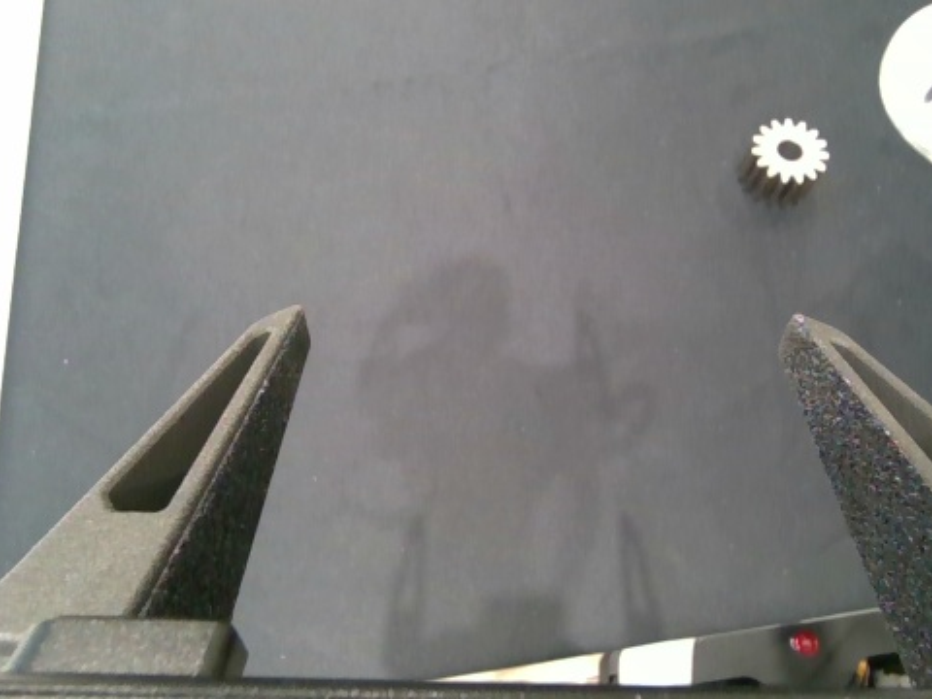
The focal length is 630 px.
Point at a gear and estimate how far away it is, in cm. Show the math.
Pixel: (785, 164)
Endpoints: (769, 199), (802, 123)
Span in pixels = sqrt((802 - 769)**2 + (199 - 123)**2) = 83 px
Real span ~ 4.6 cm
Depth = focal length * real span / span in pixels = 630 * 4.6 / 83 = 34.9 cm
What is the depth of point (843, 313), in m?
0.350
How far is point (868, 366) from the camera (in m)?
0.105
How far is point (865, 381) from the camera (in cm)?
10.5
